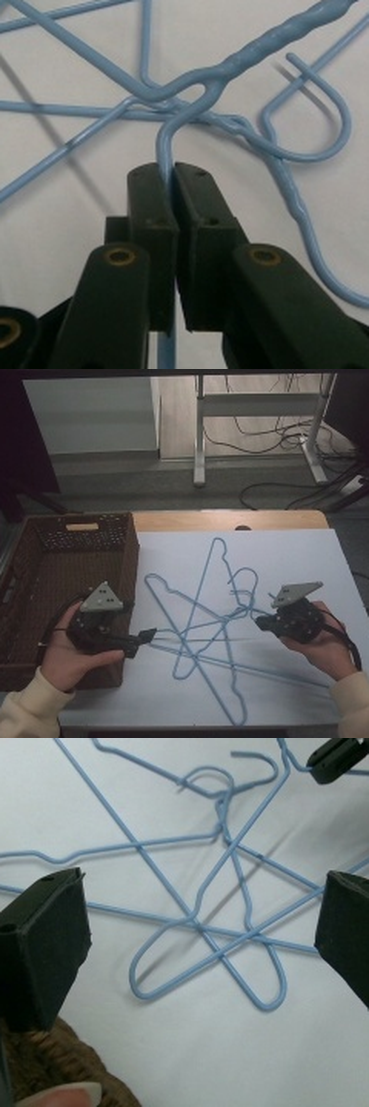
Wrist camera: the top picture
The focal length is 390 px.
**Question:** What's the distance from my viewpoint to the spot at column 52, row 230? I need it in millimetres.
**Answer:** About 164 mm.

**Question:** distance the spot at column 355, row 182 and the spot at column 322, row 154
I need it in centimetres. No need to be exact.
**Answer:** About 2 cm apart.

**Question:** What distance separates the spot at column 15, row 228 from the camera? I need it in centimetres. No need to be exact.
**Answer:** It's 16 cm away.

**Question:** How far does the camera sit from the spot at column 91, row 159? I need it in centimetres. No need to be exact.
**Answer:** Its depth is about 18 cm.

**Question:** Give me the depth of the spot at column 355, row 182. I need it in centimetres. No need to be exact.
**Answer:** Its depth is about 19 cm.

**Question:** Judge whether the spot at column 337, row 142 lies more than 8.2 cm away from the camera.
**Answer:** yes

